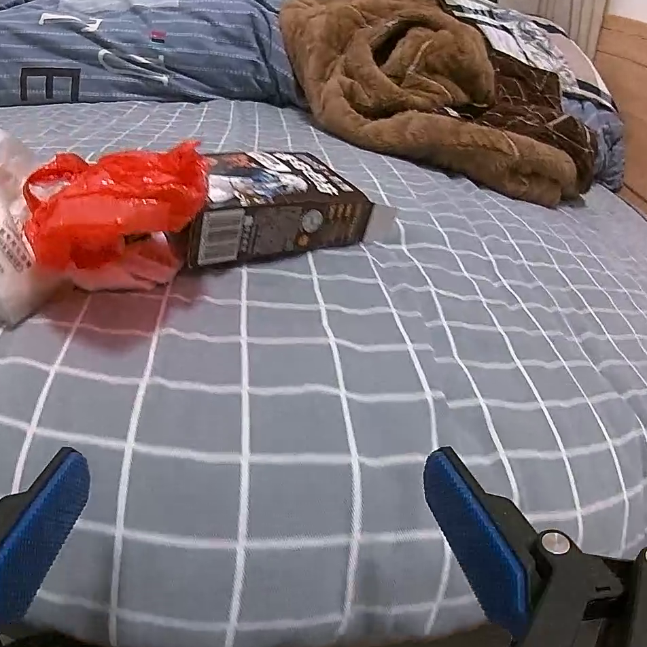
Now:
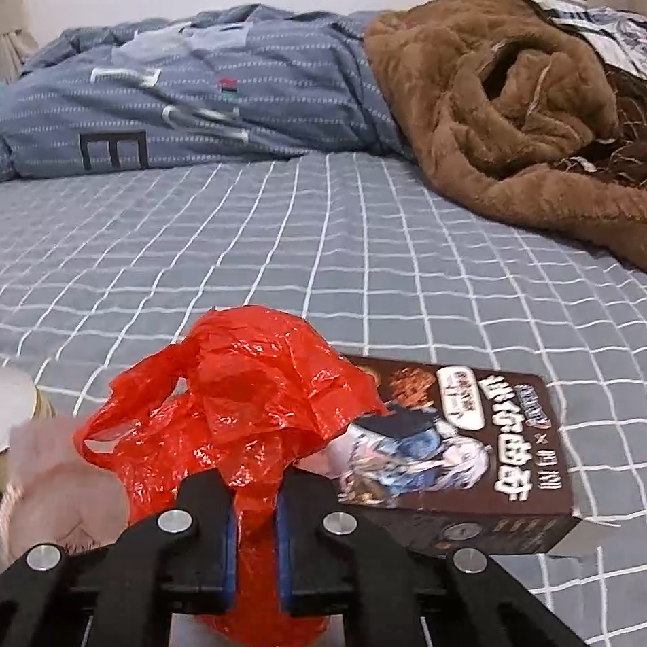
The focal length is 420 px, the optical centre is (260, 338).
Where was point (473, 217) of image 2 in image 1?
[350, 146]
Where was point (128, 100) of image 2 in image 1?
[69, 41]
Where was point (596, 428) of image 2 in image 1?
[432, 249]
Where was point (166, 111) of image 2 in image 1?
[101, 54]
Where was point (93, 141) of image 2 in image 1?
[33, 74]
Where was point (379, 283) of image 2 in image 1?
hidden
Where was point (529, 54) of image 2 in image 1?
[417, 30]
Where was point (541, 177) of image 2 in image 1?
[409, 117]
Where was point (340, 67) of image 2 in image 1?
[255, 30]
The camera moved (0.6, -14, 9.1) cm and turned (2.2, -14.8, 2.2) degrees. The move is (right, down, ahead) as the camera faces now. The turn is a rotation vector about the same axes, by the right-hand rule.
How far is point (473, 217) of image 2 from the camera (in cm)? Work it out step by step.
Same point in image 1: (350, 146)
Lens distortion: too large to triangulate
Estimated depth ≈ 48.5 cm
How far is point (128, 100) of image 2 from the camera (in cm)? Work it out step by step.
Same point in image 1: (69, 41)
Lens distortion: too large to triangulate
Estimated depth ≈ 68.1 cm
